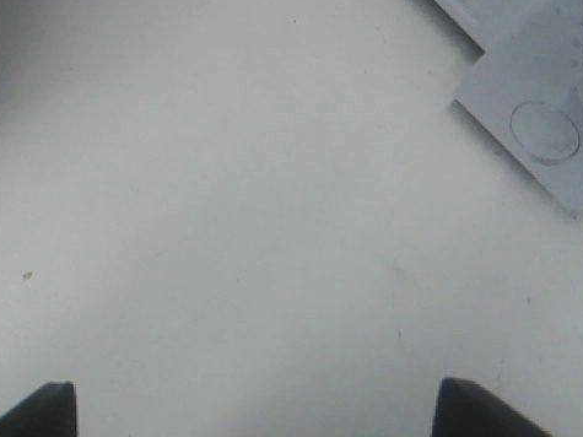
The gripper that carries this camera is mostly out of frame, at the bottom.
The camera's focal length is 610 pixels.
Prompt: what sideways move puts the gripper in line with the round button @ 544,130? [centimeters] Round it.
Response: right 15 centimeters

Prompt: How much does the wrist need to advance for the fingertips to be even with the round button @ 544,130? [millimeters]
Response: 203 millimeters

